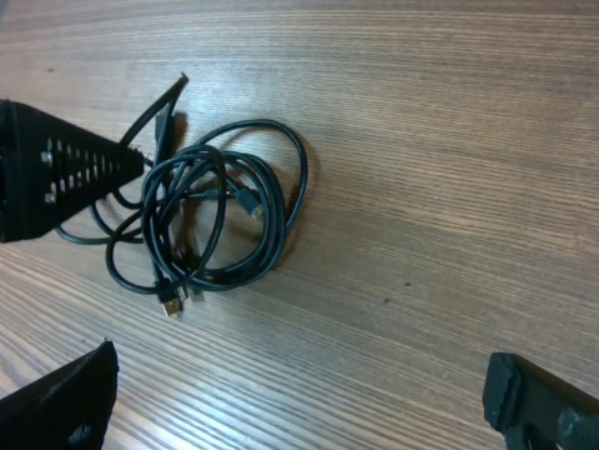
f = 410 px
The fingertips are 197mm off the table.
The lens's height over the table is 287mm.
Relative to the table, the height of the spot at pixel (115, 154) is 115mm.
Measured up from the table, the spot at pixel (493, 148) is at 0mm.
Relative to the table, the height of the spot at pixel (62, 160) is 145mm.
